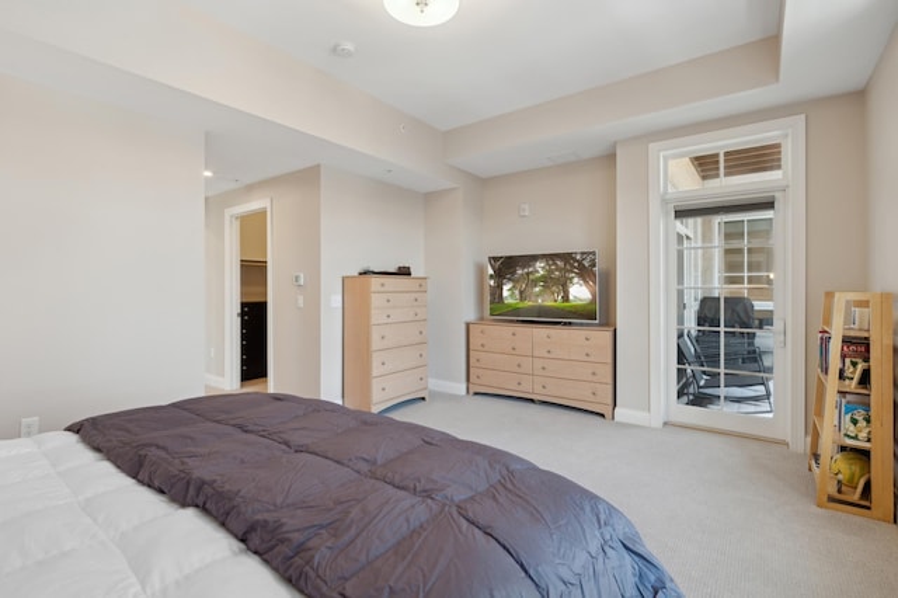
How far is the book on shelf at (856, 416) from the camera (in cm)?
235.0
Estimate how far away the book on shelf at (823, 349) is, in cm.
263.9
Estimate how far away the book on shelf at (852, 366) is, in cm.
238.3
